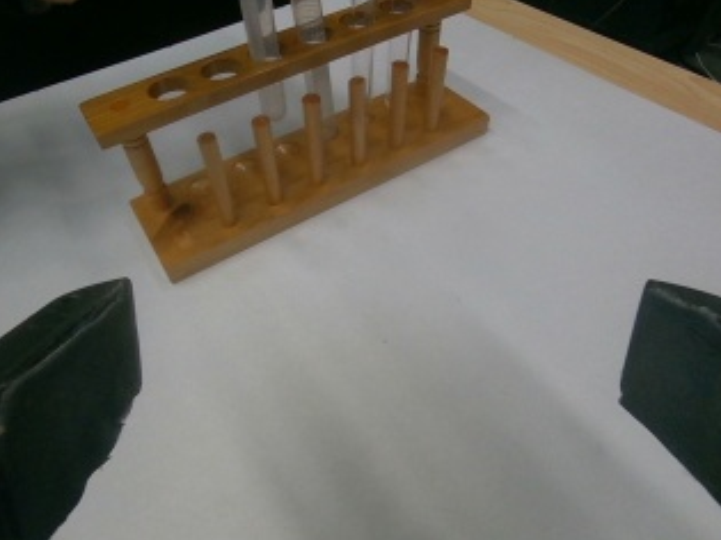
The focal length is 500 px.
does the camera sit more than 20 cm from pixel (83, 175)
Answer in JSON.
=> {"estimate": true}
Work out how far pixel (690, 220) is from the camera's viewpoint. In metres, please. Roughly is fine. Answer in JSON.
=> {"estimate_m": 0.30}
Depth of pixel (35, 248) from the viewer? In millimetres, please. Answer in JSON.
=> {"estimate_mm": 297}
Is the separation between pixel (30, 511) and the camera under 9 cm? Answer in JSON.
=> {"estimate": true}
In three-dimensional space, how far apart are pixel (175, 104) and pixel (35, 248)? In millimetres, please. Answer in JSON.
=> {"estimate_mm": 141}
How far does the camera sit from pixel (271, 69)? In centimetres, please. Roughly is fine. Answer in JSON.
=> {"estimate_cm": 26}
